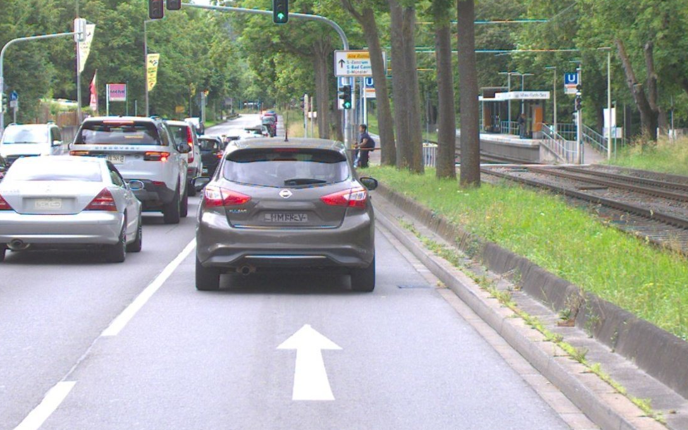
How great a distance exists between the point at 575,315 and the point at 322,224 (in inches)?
165

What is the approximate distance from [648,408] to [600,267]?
7.97 metres

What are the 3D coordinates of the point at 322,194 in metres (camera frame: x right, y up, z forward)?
(-0.20, 0.19, 20.27)

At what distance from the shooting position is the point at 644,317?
14.9 m

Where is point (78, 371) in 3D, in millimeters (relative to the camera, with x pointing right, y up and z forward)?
(-1761, -1028, 14367)

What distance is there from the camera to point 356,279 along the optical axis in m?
21.0

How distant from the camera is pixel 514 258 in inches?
866

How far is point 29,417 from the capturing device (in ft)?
40.2

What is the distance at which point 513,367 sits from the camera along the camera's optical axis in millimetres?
14839

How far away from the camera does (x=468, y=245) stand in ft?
91.6

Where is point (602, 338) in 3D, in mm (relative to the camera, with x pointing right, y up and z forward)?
(1777, -844, 14872)

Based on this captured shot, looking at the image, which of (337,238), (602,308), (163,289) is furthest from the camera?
(163,289)

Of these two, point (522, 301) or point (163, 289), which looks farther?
point (163, 289)

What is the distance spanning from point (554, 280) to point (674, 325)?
16.0ft

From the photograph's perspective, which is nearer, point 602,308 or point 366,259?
point 602,308

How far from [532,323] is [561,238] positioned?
21.0ft

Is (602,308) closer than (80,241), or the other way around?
(602,308)

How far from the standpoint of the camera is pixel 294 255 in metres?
20.1

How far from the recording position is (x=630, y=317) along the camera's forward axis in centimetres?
1458

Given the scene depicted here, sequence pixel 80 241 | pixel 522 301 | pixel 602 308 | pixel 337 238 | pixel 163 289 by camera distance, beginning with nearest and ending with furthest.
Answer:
pixel 602 308 < pixel 522 301 < pixel 337 238 < pixel 163 289 < pixel 80 241

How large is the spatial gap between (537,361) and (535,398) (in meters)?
2.38

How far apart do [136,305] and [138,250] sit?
6.01 m

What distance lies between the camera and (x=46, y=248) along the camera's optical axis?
25.6m
